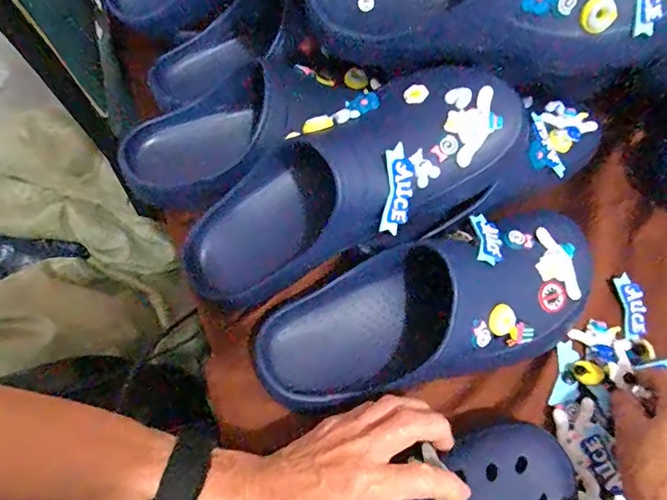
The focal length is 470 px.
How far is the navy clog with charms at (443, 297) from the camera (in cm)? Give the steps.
Endpoints: (253, 362), (591, 258)
Actual size ≈ 29.5 cm
Apparent size = √((591 − 253)² + (362 − 258)²) = 354 px
Depth = focal length × actual size ÷ apparent size = 470 × 29.5 ÷ 354 = 39.2 cm
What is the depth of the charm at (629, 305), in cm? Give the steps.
Endpoints: (624, 272), (638, 339)
Actual size ≈ 6.4 cm
Apparent size = √((638 − 624)² + (339 − 272)²) = 68 px
Depth = focal length × actual size ÷ apparent size = 470 × 6.4 ÷ 68 = 44.2 cm
